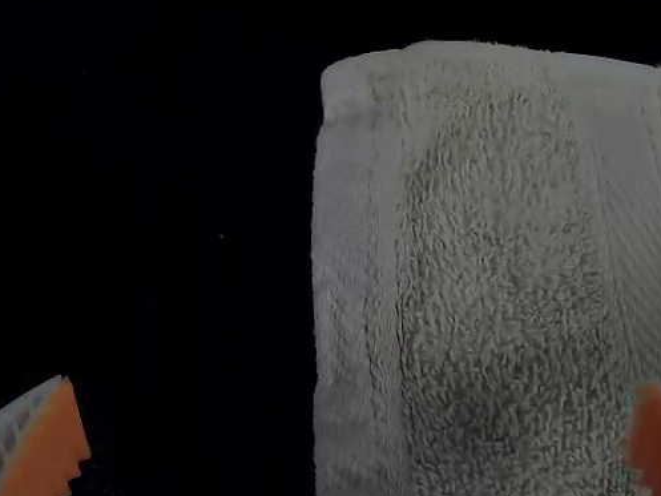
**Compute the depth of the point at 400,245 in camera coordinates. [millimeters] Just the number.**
153

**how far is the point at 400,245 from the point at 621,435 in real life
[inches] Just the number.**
2.4

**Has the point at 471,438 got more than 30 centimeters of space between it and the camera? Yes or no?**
no

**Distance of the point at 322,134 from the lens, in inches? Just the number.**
6.4

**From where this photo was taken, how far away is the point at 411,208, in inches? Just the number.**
6.1

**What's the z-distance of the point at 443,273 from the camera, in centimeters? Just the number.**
15.0

